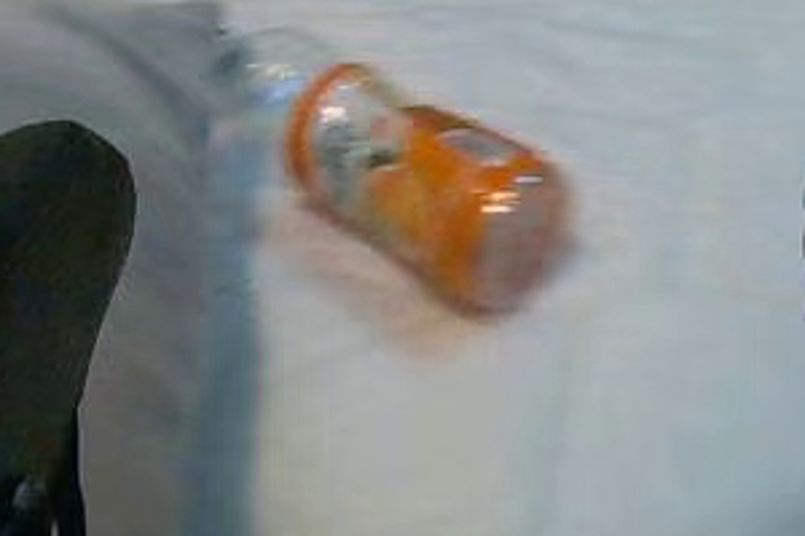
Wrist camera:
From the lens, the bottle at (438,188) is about 14.4 in away.
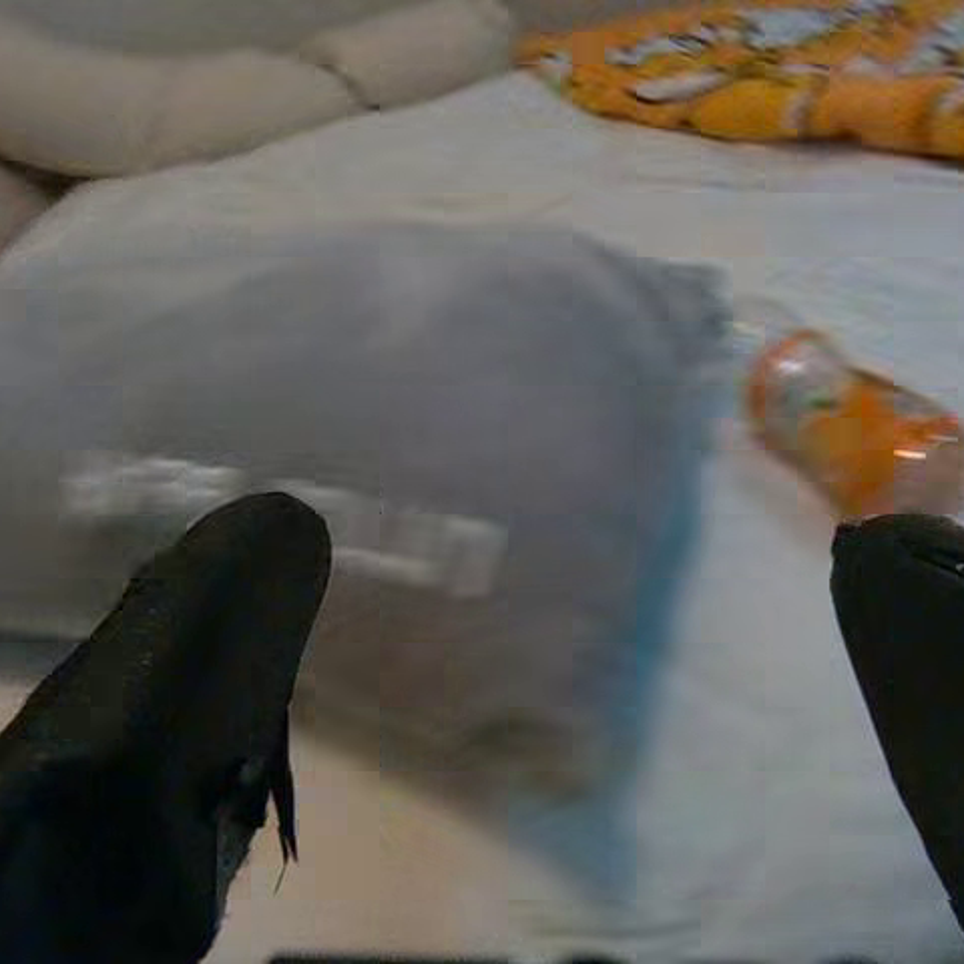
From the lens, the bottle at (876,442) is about 13.1 in away.
